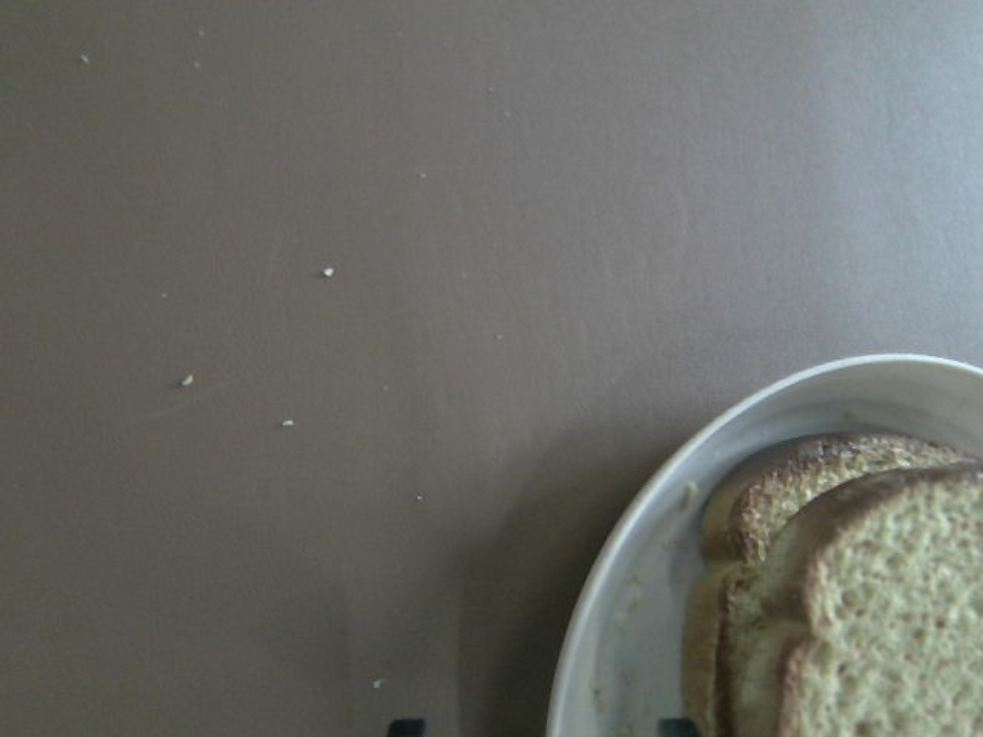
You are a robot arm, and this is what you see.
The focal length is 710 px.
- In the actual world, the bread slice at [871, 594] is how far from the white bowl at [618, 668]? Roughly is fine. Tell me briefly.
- approx 6 cm
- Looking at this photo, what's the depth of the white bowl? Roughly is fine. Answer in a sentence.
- That's 18 cm.
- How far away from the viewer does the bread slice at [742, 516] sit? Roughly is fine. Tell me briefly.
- About 18 cm.
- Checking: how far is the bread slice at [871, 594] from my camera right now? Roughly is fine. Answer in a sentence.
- I'd estimate 15 cm.
